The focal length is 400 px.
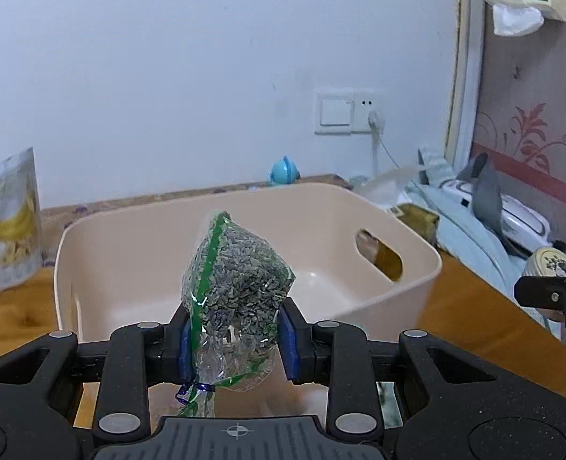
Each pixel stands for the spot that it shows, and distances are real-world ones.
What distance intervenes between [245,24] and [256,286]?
0.625m

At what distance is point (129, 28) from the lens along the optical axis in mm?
550

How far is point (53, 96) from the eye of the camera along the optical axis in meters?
0.544

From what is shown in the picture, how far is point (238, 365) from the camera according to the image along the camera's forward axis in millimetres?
128

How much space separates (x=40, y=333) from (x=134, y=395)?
376 mm

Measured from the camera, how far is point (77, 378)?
86mm

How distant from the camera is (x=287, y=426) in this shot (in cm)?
6.3

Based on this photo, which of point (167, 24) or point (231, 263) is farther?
point (167, 24)

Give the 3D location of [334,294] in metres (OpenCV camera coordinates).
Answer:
(0.060, 0.074, 0.457)

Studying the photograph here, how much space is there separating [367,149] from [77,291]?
27.17 inches

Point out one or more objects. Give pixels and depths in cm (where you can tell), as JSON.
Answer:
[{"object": "tin", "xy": [555, 262]}, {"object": "banana snack pouch", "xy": [8, 218], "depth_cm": 39.7}, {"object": "empty beige plastic bin", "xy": [406, 235], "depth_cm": 36.3}]

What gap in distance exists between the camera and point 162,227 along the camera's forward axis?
0.390m

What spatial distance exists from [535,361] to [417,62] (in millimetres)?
689

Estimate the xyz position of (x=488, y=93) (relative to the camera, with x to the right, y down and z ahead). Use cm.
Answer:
(49.8, -31.4, 82.5)

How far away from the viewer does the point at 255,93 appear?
0.695m

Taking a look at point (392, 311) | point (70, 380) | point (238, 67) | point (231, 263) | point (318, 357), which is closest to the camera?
point (70, 380)

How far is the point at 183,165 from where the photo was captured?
27.39 inches

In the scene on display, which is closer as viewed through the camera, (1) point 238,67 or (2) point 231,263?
(2) point 231,263
